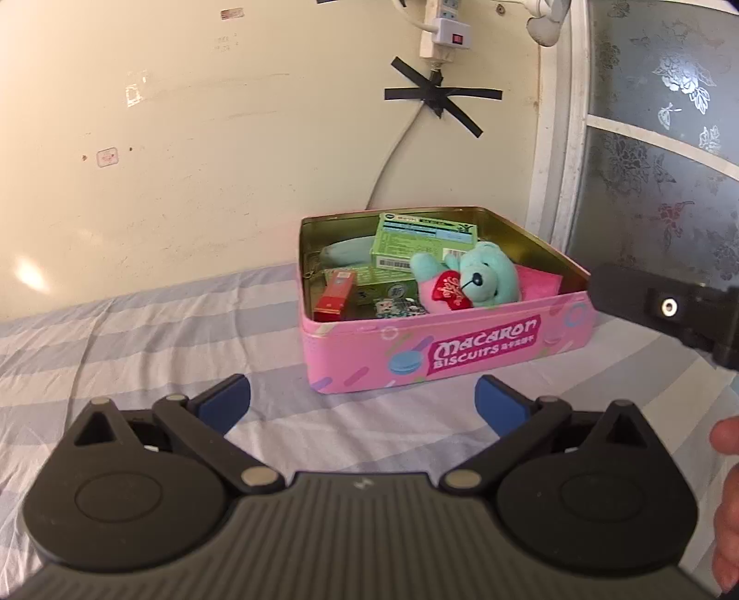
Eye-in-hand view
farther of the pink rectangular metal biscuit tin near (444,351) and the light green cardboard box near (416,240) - The light green cardboard box
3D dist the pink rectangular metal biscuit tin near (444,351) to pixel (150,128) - 427 mm
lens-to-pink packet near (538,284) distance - 324 mm
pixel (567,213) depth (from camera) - 578 mm
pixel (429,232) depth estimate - 385 mm
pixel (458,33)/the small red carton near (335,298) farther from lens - Pixel (458,33)
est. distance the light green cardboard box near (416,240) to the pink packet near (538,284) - 143 mm
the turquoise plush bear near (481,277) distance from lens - 283 mm
